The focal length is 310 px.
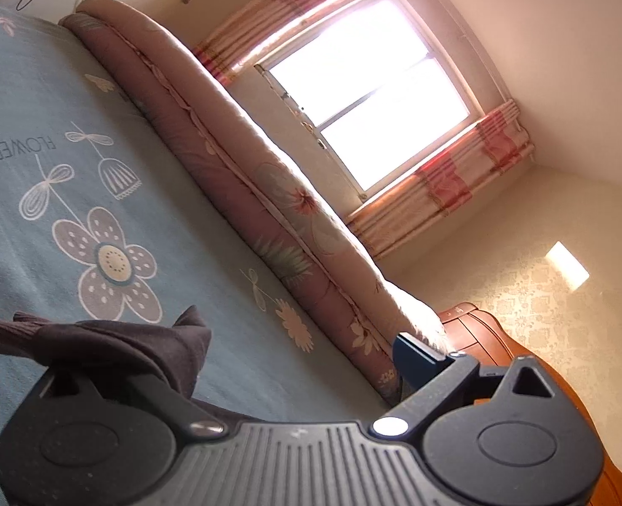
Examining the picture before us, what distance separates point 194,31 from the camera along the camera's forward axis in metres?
1.773

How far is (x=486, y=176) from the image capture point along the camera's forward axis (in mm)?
2391

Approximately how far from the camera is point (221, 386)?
363 millimetres

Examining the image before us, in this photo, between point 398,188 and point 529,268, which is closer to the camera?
point 529,268

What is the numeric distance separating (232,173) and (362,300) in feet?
1.697

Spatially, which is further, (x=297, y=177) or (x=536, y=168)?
(x=536, y=168)

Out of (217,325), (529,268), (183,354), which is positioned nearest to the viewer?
(183,354)

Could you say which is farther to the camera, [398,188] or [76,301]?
[398,188]

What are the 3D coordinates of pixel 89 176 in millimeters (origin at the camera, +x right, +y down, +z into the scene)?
(-321, -114, 364)

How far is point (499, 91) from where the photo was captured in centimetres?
214.2

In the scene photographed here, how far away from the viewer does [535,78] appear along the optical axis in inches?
66.26

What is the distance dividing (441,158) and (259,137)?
196.4cm

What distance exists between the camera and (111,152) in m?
0.453

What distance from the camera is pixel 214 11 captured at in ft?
5.583

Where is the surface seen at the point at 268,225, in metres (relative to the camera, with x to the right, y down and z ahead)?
(-0.110, -0.070, 0.801)

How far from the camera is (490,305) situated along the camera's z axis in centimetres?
175.6

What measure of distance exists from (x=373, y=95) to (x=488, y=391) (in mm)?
2628

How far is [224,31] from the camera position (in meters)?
1.826

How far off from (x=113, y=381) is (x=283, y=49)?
2601mm

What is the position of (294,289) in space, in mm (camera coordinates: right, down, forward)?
(-45, 99, 851)

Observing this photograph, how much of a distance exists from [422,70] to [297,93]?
1.096 m

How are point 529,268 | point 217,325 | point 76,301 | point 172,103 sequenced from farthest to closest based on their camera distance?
point 529,268 → point 172,103 → point 217,325 → point 76,301

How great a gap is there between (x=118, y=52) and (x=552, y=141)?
3003 millimetres
